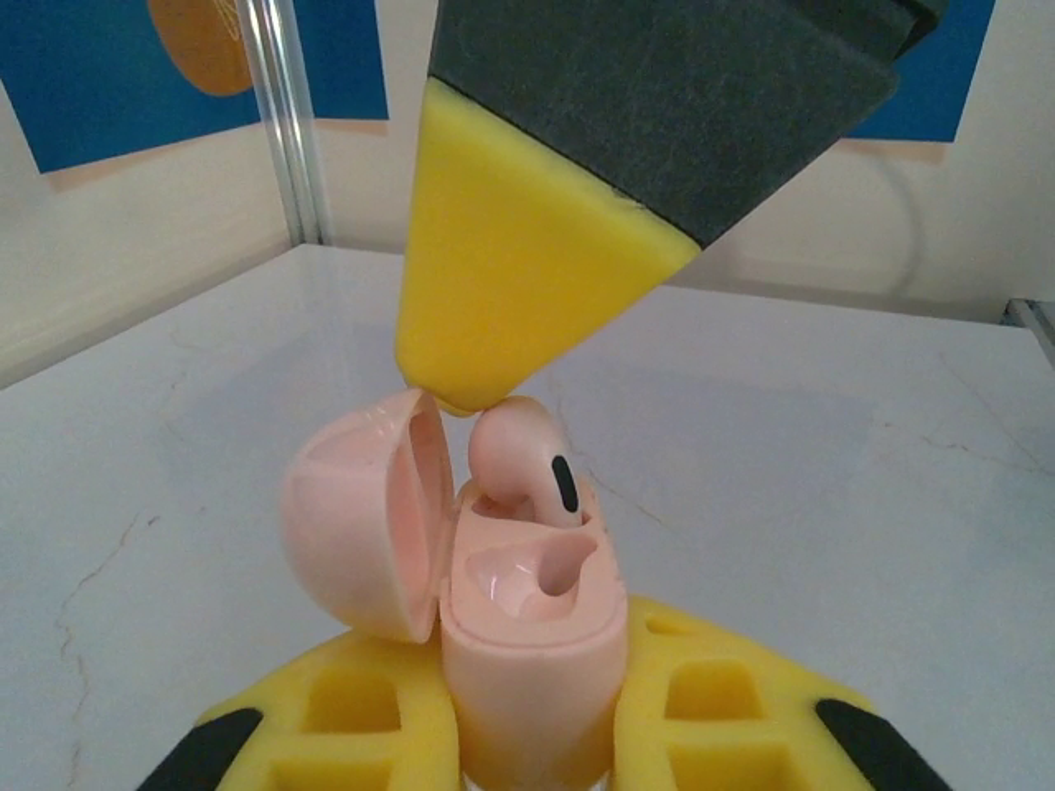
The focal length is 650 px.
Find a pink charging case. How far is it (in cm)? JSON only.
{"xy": [386, 551], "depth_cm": 6.2}
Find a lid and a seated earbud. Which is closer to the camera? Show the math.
Lid: pixel (368, 490), depth ≈ 6.4 cm
Seated earbud: pixel (518, 452), depth ≈ 8.6 cm
Depths: 6.4 < 8.6
Closer: lid
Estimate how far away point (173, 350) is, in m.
0.514
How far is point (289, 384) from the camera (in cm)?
46.4
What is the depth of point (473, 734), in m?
0.067
